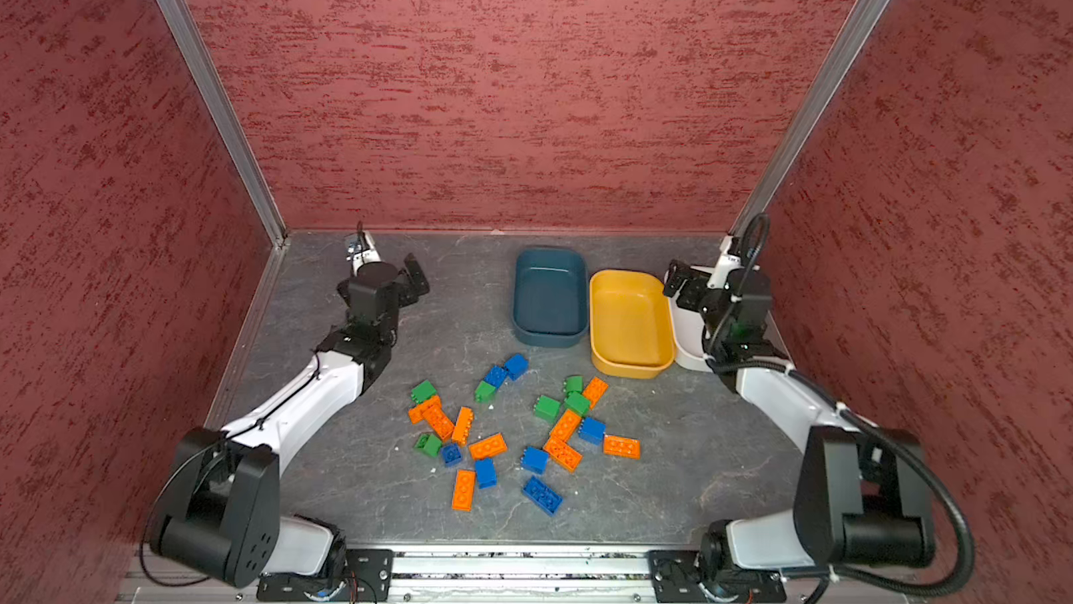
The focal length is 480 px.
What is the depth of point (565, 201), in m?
1.191
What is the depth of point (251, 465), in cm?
43.2
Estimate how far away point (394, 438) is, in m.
0.906
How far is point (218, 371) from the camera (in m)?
1.027
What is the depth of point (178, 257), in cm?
87.9
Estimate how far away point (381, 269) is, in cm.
67.6
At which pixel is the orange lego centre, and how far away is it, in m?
(481, 451), 0.883 m
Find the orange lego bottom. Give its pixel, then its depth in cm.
(463, 485), 84.3 cm
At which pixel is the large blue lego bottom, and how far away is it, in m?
(535, 489), 0.846 m
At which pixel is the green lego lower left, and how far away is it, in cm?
(429, 442), 87.0 cm
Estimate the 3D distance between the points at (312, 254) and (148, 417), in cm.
51.4
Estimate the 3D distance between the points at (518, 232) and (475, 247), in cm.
13.3
